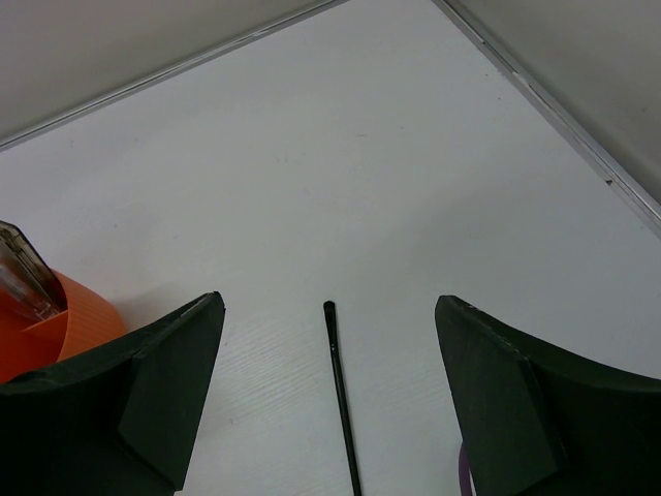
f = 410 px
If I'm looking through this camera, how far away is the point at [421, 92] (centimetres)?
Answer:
Estimated at 47.2 cm.
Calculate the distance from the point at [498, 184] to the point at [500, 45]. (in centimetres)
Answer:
About 22.1 cm apart.
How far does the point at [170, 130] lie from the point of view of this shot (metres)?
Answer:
It's roughly 0.525 m from the lens.
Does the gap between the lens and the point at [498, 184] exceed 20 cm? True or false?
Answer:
True
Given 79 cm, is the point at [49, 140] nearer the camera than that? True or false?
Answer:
True
